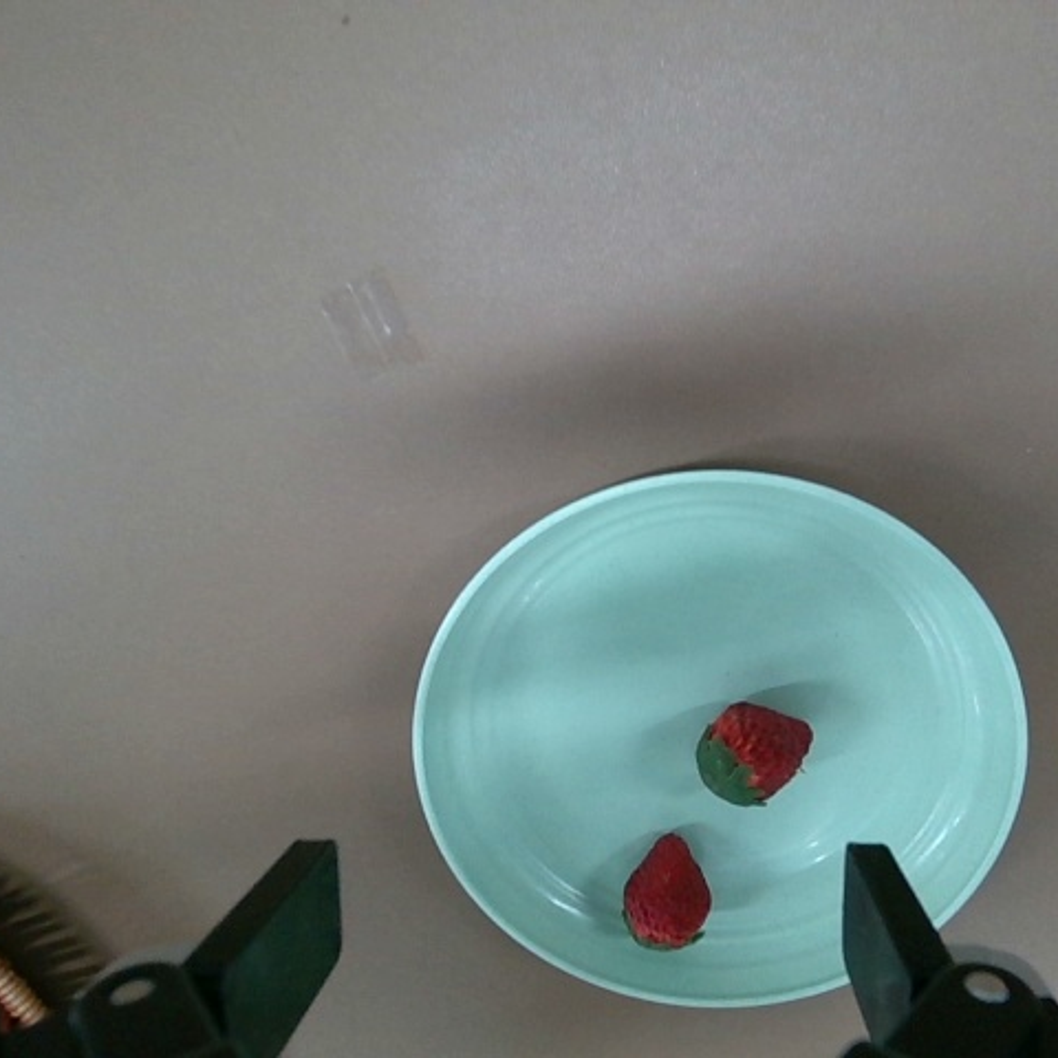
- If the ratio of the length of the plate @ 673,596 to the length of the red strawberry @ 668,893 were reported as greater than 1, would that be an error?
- No
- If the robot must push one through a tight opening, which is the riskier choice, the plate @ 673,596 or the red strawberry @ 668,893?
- The plate
